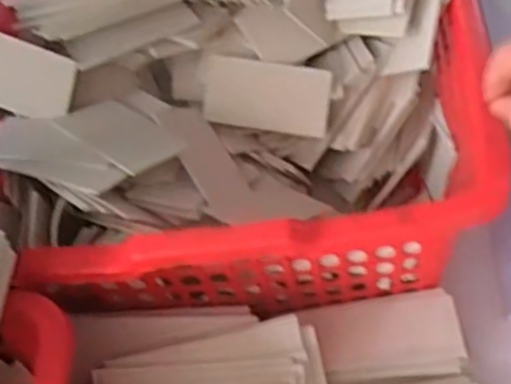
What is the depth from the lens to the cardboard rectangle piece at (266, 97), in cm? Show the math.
Opposite edges: (201, 85), (330, 103)
Physical size across the line of sight: about 10.6 cm
Apparent size = sqrt((330 - 201)^2 + (103 - 85)^2) = 130 px
Focal length: about 720 px
Depth = focal length * physical size / apparent size = 720 * 10.6 / 130 = 58.7 cm
